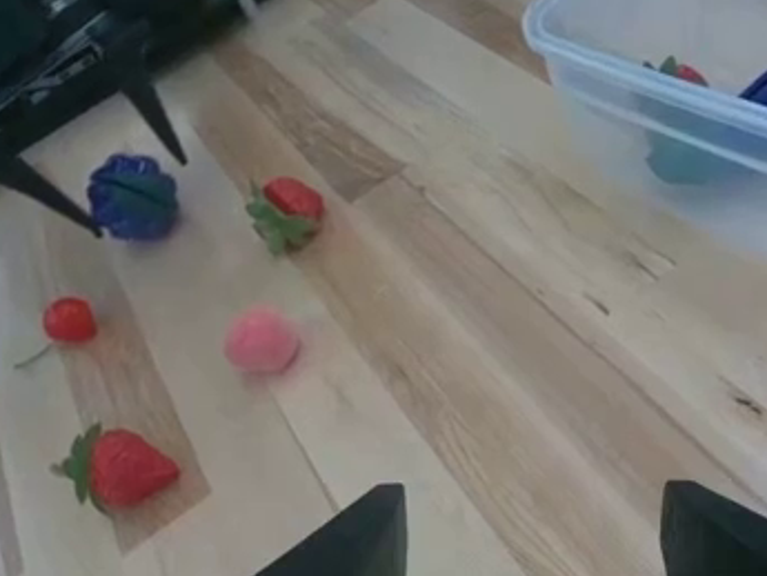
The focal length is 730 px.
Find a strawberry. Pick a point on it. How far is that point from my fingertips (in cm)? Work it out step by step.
Where the fingertips would meet: at (538, 507), depth ≈ 10.9 cm
Strawberry: at (116, 468), depth ≈ 30.6 cm
Forward = object depth - fingertip depth = 30.6 - 10.9 = 19.7 cm
Right of the fingertips ≈ -16.0 cm
Down from the fingertips ≈ 1.7 cm
Straight-line distance = √(forward² + right² + down²) = √(19.7² + (-16.0)² + 1.7²) = 25.4 cm
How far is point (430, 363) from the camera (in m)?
0.320
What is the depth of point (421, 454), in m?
0.294
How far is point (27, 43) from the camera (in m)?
0.341
